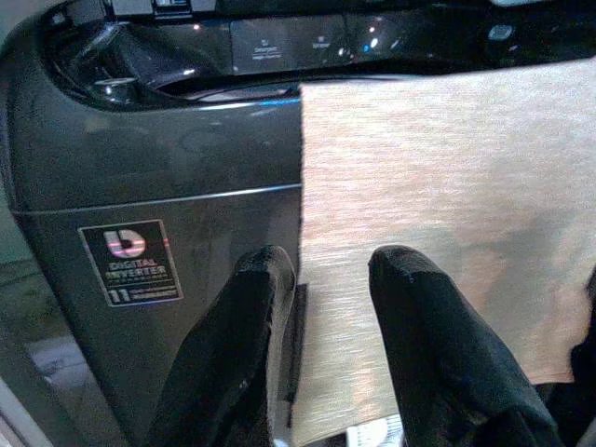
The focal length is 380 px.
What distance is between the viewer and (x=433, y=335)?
63 millimetres

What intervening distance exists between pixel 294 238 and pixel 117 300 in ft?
0.39

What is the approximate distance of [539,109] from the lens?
240 millimetres

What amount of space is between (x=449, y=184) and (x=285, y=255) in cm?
18.2

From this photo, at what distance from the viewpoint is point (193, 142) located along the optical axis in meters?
0.20

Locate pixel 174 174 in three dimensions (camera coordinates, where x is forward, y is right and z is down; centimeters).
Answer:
(20.8, -6.9, -2.6)

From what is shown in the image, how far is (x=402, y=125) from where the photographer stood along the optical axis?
0.730 feet

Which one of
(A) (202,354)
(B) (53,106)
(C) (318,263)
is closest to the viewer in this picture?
(A) (202,354)

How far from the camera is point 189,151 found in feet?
0.67

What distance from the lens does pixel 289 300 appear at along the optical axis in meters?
0.09

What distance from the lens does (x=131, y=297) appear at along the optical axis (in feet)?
0.79

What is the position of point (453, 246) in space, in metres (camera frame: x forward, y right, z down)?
(0.270, 0.109, 0.017)

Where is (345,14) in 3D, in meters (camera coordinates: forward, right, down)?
(0.570, 0.068, -0.314)

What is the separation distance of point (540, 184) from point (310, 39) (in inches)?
17.16

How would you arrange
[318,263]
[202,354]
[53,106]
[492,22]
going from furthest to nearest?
[492,22]
[318,263]
[53,106]
[202,354]

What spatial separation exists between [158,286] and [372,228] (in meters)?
0.14

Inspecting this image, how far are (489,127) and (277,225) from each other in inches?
5.75

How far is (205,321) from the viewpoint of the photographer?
0.07 metres

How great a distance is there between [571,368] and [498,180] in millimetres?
254

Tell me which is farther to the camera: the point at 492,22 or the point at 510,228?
the point at 492,22

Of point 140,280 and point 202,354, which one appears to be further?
point 140,280

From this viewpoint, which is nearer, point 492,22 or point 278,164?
point 278,164

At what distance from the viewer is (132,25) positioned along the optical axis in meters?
0.49
